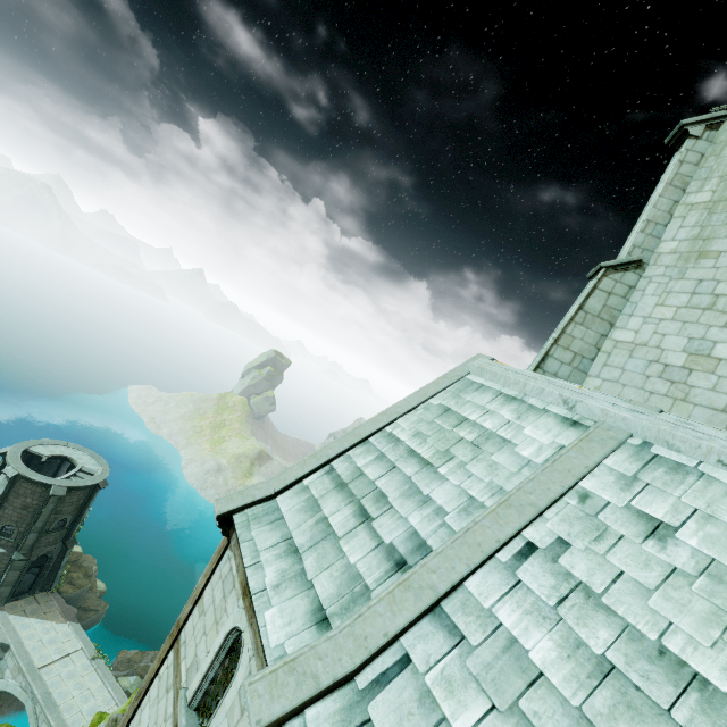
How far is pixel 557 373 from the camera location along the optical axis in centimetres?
941

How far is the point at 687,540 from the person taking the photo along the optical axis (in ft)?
14.9

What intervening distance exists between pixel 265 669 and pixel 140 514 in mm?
66861

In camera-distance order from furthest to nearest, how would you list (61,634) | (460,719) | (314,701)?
(61,634) > (314,701) > (460,719)

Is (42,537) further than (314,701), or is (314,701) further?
(42,537)

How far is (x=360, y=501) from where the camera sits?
6930 mm

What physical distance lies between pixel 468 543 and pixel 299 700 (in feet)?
9.38

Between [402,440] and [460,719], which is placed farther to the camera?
[402,440]

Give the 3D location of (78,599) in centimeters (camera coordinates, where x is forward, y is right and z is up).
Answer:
(3144, -2461, -2039)

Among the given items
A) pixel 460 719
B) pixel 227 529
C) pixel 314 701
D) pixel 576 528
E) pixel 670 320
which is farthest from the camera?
pixel 670 320

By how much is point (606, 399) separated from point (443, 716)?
579 cm

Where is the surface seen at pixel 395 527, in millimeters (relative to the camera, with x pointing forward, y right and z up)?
(6160, 549, -2782)

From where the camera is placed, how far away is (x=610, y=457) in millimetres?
5945

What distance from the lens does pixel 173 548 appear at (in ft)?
179

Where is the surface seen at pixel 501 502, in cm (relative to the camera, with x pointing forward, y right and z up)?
(582, 221, -223)

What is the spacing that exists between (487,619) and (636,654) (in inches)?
59.2

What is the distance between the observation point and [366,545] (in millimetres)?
6047

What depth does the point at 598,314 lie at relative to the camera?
9.38 metres

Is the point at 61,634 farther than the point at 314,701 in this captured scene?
Yes

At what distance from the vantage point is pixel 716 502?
4.81 m

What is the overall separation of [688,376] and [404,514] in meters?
6.65

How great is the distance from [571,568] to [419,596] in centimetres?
202

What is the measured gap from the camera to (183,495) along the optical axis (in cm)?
6353
